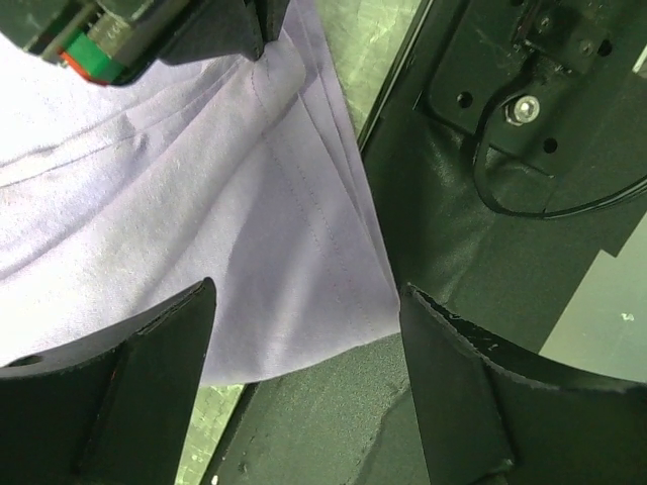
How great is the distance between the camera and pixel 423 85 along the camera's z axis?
0.158 m

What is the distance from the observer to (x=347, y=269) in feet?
0.553

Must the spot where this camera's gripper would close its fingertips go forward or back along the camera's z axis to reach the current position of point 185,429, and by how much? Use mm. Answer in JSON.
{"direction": "back", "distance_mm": 30}

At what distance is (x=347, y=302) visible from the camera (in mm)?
170

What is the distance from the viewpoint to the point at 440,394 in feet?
0.322

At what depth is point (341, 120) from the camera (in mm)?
160

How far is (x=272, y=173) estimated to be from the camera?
164mm

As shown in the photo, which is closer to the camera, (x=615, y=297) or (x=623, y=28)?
(x=623, y=28)

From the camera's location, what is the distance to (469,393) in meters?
0.079

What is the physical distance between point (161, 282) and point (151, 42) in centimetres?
12.5

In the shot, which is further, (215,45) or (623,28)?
(623,28)

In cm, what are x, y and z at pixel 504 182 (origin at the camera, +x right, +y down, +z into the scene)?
(7.7, -2.7, 16.7)

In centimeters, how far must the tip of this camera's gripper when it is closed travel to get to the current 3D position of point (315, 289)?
2.3

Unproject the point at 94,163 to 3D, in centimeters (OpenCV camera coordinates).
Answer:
(-9.2, -3.3, 15.9)

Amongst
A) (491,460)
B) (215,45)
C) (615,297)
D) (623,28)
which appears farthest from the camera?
(615,297)

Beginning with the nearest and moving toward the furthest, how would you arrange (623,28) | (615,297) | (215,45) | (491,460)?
1. (491,460)
2. (215,45)
3. (623,28)
4. (615,297)

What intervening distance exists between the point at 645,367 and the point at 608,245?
6.7 centimetres

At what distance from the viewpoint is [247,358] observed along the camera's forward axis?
0.181m

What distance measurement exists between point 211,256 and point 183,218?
2.0cm

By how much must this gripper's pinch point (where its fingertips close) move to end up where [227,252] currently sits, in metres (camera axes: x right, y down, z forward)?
(-0.034, -0.015, 0.021)

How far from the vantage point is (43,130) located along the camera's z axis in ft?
0.510

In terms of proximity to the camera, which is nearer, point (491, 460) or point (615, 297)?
point (491, 460)

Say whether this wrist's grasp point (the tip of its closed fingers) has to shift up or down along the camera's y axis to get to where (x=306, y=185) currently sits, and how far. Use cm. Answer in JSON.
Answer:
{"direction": "up", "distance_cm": 4.3}

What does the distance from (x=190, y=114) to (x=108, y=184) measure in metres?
0.045

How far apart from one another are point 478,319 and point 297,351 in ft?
0.274

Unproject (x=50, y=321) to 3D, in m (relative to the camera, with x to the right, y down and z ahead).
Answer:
(-0.120, 0.034, 0.173)

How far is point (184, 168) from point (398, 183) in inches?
3.50
